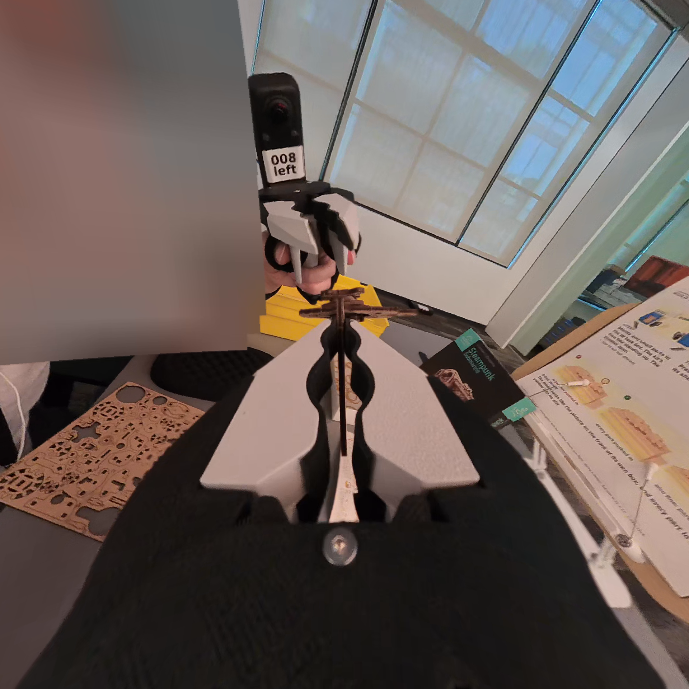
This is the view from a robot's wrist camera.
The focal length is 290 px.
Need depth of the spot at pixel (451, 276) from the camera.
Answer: Roughly 3238 millimeters.
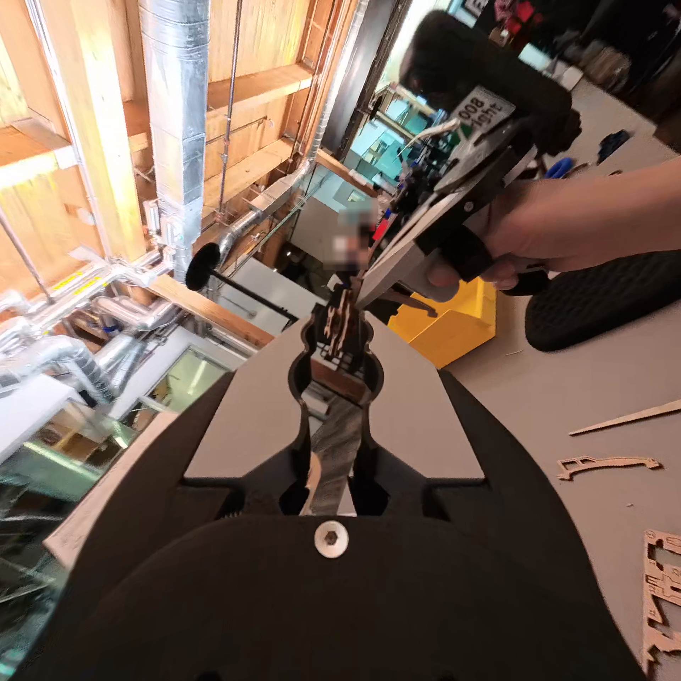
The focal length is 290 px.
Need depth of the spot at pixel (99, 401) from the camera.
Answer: Roughly 3068 millimeters.
